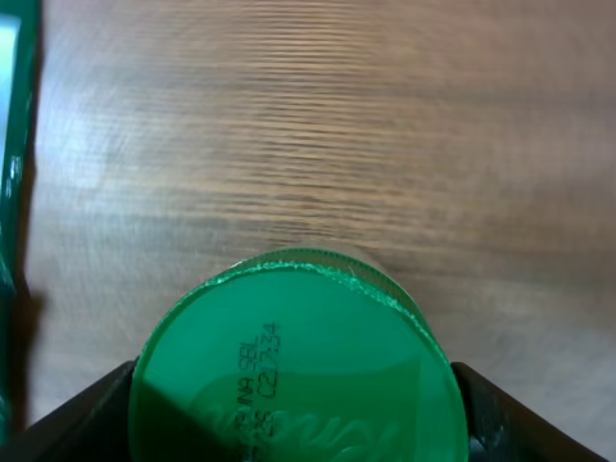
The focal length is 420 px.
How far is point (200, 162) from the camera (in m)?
0.166
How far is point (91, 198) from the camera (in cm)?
16.8
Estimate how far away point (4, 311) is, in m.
0.161
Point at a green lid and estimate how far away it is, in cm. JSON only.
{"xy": [294, 372], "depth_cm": 7.5}
